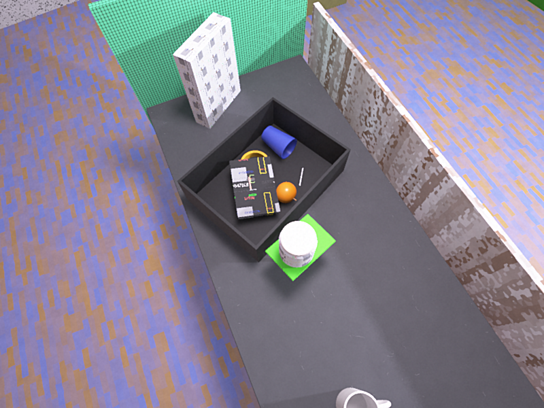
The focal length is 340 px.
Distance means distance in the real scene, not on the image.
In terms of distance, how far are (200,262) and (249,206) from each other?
88.7cm

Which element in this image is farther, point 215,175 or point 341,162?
point 215,175

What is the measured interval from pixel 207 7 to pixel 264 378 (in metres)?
1.034

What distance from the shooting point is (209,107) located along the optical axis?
3.589ft

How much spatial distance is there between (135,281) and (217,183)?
3.100 feet

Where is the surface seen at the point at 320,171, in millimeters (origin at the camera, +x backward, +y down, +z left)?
(-1075, -103, -155)

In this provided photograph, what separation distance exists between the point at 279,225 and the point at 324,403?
0.440 meters

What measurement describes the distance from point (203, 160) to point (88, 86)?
5.952 ft

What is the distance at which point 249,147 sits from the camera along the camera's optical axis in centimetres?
112.1

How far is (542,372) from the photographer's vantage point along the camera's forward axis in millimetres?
830

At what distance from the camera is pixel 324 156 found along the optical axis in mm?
1082

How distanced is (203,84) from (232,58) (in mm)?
157

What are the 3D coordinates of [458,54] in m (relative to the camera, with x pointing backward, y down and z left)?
(-2.339, -1.035, -1.295)

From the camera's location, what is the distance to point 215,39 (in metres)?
0.955

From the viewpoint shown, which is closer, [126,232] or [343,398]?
[343,398]

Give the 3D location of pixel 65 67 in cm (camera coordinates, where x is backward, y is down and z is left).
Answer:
(-236.0, -95.4, 144.4)

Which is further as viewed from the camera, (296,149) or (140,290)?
(140,290)

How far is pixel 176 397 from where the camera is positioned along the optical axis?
1.486 meters

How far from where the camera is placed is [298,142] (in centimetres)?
112.5

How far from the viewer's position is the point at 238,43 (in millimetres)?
1142

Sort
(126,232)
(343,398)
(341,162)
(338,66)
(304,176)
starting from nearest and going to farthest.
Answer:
(343,398)
(341,162)
(304,176)
(338,66)
(126,232)

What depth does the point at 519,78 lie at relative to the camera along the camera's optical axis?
7.333ft

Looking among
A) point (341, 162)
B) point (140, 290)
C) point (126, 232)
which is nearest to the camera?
point (341, 162)
